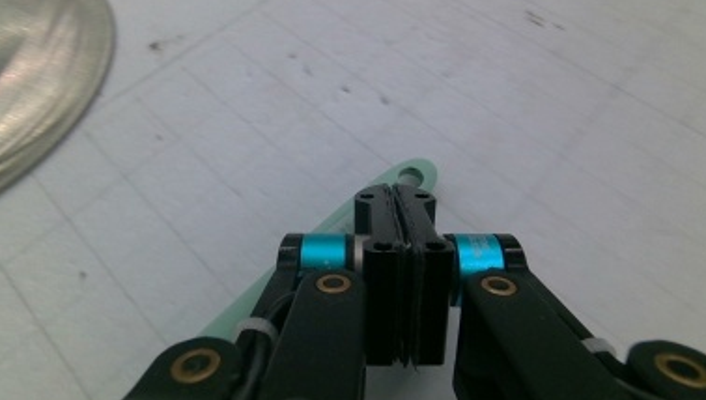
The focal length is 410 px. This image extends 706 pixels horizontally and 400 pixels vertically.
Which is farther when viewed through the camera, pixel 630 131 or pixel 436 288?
pixel 630 131

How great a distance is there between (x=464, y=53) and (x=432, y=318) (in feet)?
0.358

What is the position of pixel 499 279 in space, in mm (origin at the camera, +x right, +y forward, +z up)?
(25, 70, -14)

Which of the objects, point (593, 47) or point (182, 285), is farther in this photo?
point (593, 47)

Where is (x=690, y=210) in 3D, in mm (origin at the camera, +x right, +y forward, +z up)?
(99, 119, -3)

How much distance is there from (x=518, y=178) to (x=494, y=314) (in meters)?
0.073

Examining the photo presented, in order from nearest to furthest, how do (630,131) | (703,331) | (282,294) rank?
(282,294) < (703,331) < (630,131)

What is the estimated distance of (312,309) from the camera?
6.3cm

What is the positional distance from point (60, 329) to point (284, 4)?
13.5 centimetres

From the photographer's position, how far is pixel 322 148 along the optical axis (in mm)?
129

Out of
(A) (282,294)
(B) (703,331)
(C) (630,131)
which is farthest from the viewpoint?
(C) (630,131)

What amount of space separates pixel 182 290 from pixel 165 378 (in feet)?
0.193

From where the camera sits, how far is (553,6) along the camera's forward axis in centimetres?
16.1

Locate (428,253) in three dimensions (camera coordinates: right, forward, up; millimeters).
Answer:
(14, 74, -10)

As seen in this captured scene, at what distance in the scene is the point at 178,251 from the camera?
0.371 feet

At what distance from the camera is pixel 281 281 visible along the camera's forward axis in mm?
77

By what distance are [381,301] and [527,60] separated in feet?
0.378

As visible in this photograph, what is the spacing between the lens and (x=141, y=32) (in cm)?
15.5

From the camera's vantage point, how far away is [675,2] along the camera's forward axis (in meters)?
0.162

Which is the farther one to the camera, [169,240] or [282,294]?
[169,240]

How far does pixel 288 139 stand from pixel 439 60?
0.207 ft

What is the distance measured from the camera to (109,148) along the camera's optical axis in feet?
0.425

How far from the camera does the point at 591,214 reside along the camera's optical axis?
0.118 meters
